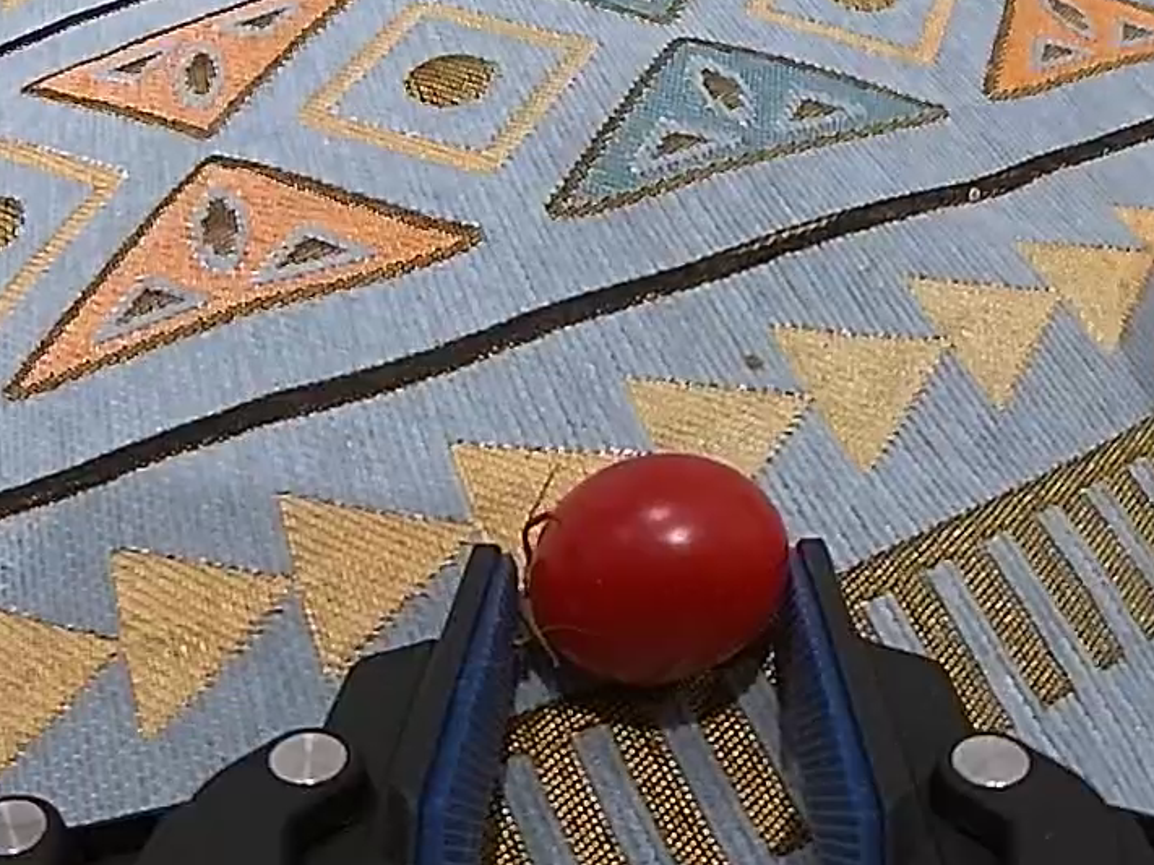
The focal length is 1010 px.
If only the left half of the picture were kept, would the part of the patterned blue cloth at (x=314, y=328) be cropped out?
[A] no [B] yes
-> [A]
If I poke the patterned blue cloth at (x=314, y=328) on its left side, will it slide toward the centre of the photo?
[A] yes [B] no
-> [A]
